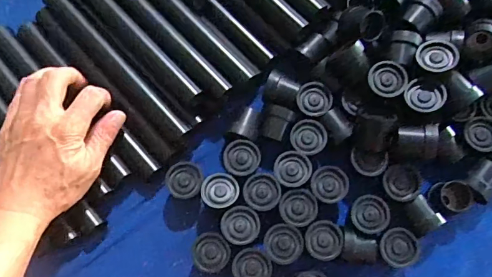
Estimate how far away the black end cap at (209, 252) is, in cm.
40.0
